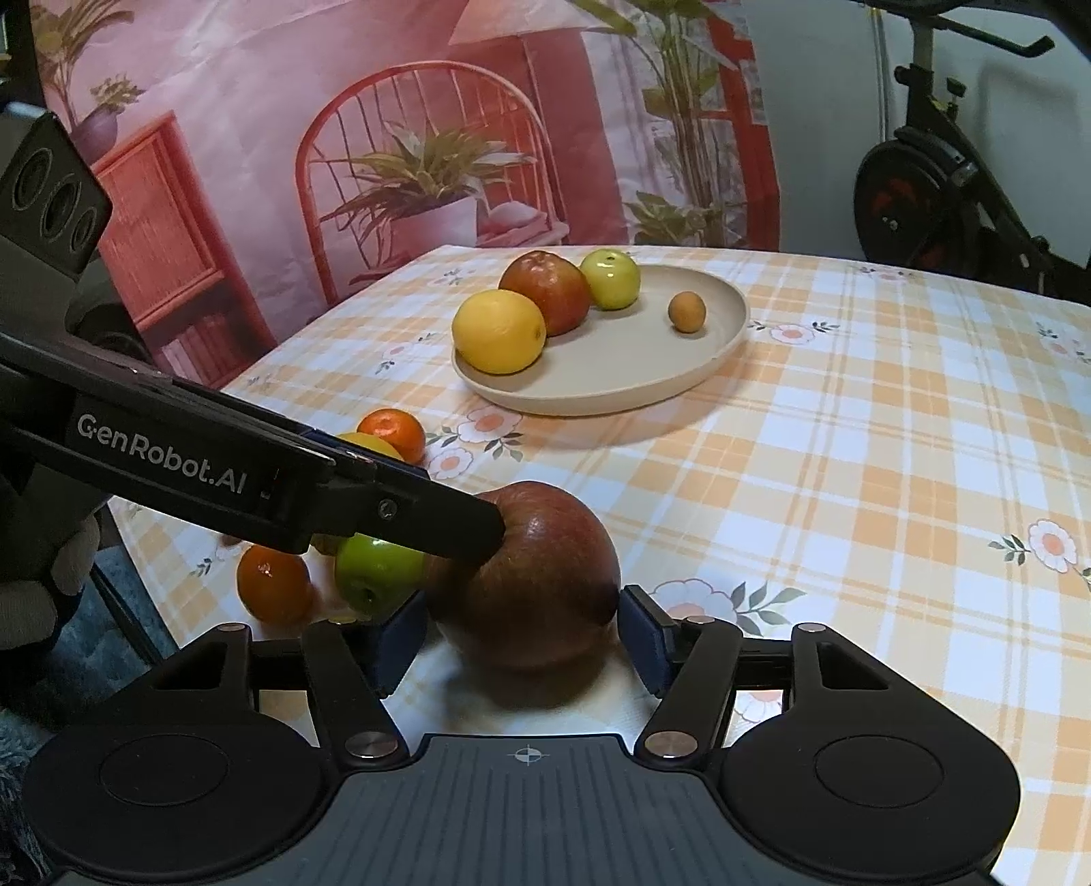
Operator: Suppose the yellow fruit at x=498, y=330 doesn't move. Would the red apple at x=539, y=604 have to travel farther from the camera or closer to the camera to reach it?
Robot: farther
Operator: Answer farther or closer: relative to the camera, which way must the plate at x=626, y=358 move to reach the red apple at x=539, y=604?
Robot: closer
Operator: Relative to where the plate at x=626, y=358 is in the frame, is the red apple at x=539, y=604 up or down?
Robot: down
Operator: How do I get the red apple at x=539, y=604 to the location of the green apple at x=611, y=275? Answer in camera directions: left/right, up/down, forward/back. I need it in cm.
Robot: right by 6.1 / up by 18.0 / forward by 21.8
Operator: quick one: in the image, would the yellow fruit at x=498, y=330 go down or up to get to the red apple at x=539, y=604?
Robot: down
